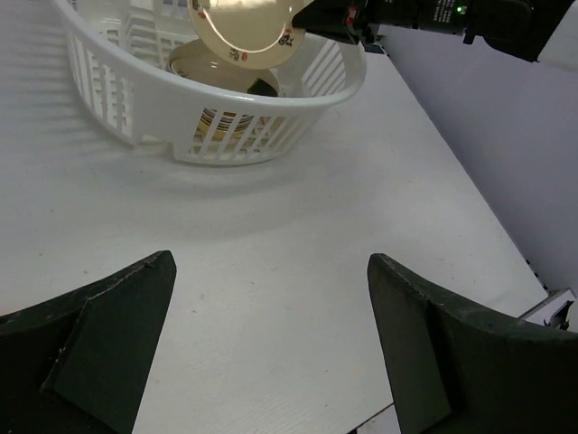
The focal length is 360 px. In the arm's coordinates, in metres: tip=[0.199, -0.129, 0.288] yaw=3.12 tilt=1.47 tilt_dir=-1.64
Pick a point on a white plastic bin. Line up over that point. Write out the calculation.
White plastic bin: pixel (135, 94)
Spot straight below the gripper: (164, 371)
Offset right in the image ≈ -0.092 m
Offset up in the image ≈ 0.239 m
Image right, in the arm's axes = (cos(yaw), sin(yaw)) = (cos(3.12), sin(3.12)) = (-1.000, 0.022)
Image up, in the arm's axes = (-sin(yaw), cos(yaw)) = (-0.022, -1.000)
Move = offset right * image right + offset up * image up = -0.092 * (-1.000, 0.022) + 0.239 * (-0.022, -1.000) = (0.087, -0.241) m
Goal = tip + move = (0.199, -0.129) + (0.087, -0.241) = (0.286, -0.370) m
Length of the move = sqrt(0.087^2 + (-0.241)^2) = 0.256 m
Lined up to begin with (within 0.02 m)? 0.256 >= 0.02, so no
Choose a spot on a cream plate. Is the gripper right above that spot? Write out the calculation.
Cream plate: pixel (242, 23)
Spot straight below the gripper: (164, 371)
Offset right in the image ≈ 0.000 m
Offset up in the image ≈ 0.379 m
Image right, in the arm's axes = (cos(yaw), sin(yaw)) = (cos(3.12), sin(3.12)) = (-1.000, 0.022)
Image up, in the arm's axes = (-sin(yaw), cos(yaw)) = (-0.022, -1.000)
Move = offset right * image right + offset up * image up = 0.000 * (-1.000, 0.022) + 0.379 * (-0.022, -1.000) = (-0.008, -0.379) m
Goal = tip + move = (0.199, -0.129) + (-0.008, -0.379) = (0.191, -0.508) m
Length of the move = sqrt((-0.008)^2 + (-0.379)^2) = 0.379 m
Lined up (within 0.02 m)? 0.379 >= 0.02, so no
